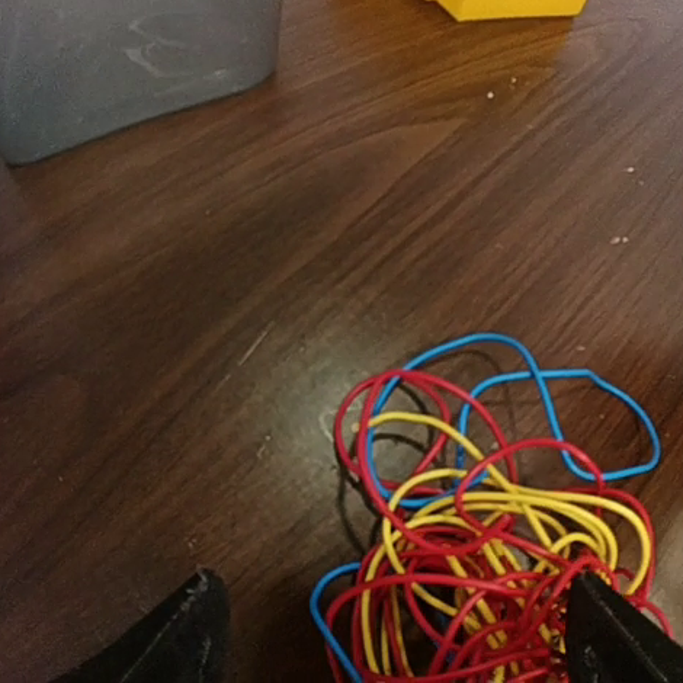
Which half of the picture would contain the grey bin at pixel 51,66, left or right, after a flip that keeps the top and bottom edges where they are? right
If this photo were flipped top-to-bottom, on which side of centre would the grey bin at pixel 51,66 be: left or right? left
